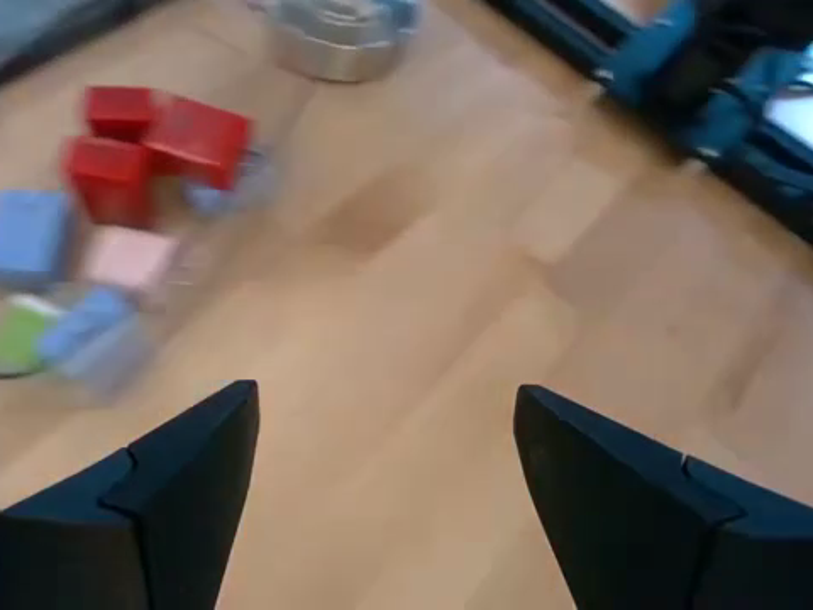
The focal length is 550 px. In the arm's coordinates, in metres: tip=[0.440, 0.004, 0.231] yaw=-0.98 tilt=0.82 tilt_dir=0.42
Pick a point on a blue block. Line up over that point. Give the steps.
Blue block: at (26, 231)
Going straight down, the gripper lands at: (282, 520)
Error right in the picture ≈ -0.165 m
Error up in the picture ≈ 0.158 m
Picture right, in the arm's axes = (cos(yaw), sin(yaw)) = (cos(-0.98), sin(-0.98)) = (0.557, -0.830)
Picture up, in the arm's axes = (-sin(yaw), cos(yaw)) = (0.830, 0.557)
Move = error right × picture right + error up × picture up = -0.165 × (0.557, -0.830) + 0.158 × (0.830, 0.557) = (0.039, 0.225) m
Goal = tip + move = (0.440, 0.004) + (0.039, 0.225) = (0.479, 0.229) m
Length of the move = √(0.039² + 0.225²) = 0.228 m
Lined up before the move (within 0.02 m)? 0.228 ≥ 0.02, so no
